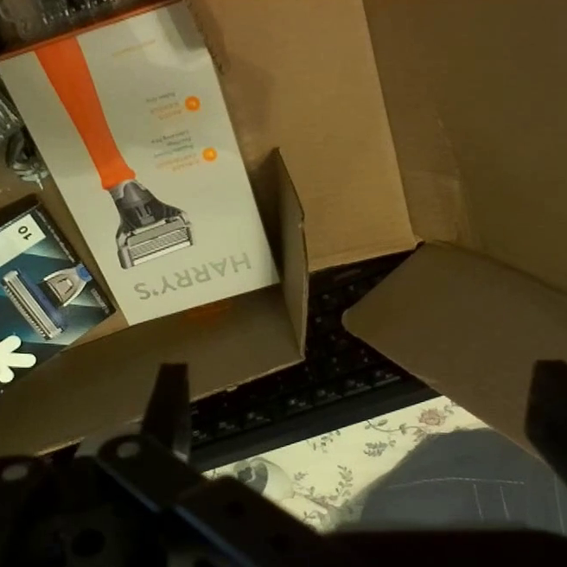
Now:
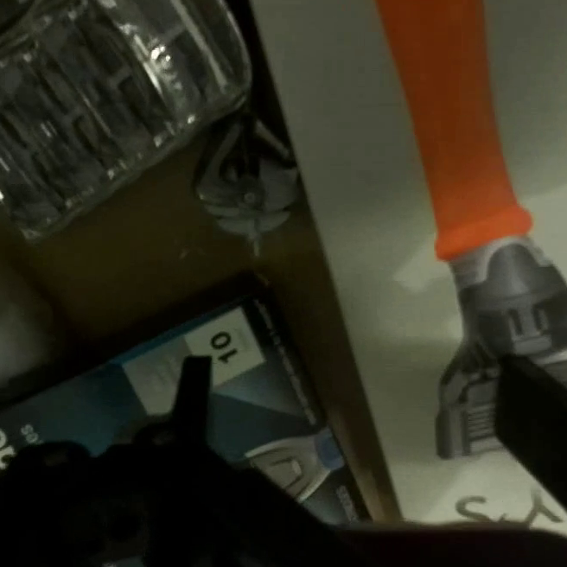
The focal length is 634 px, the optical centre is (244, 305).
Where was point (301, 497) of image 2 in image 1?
[72, 296]
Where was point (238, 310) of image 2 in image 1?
[29, 215]
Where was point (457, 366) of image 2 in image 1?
[121, 230]
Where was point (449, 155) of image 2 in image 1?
[99, 151]
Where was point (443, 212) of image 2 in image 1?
[101, 171]
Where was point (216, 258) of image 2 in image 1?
[15, 192]
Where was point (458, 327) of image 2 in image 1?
[117, 215]
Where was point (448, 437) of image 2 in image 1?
[124, 260]
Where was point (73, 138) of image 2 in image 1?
out of view
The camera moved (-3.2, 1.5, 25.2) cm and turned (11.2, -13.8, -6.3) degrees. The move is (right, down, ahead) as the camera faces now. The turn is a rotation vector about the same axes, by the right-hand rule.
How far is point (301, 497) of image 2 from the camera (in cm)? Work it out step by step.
Same point in image 1: (72, 296)
Lens distortion: small
With the camera's turn undone = (72, 296) rotated by (-11.2, 13.8, 6.3) degrees = (223, 409)
Shift in y = 409 − 497 = -88 px
Pixels from centre = 409 − 305 = 104 px
Depth = (focal length × move down − pixels from centre × move ahead) ÷ shift = (634 × 1.5 − 104 × 25.2) ÷ (-88) = (951 − 2620.8) ÷ (-88) = -1669.8 ÷ (-88) = 19.0 cm
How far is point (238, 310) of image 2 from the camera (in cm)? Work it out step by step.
Same point in image 1: (29, 215)
Lens distortion: small
With the camera's turn undone = (29, 215) rotated by (-11.2, 13.8, 6.3) degrees = (195, 328)
Shift in x = 195 − 238 = -43 px
Pixels from centre = 195 − 244 = -49 px
Depth = (focal length × move right − pixels from centre × move ahead) ÷ shift = (634 × (-3.2) − (-49) × 25.2) ÷ (-43) = (-2028.8 − (-1234.8)) ÷ (-43) = -794 ÷ (-43) = 18.5 cm
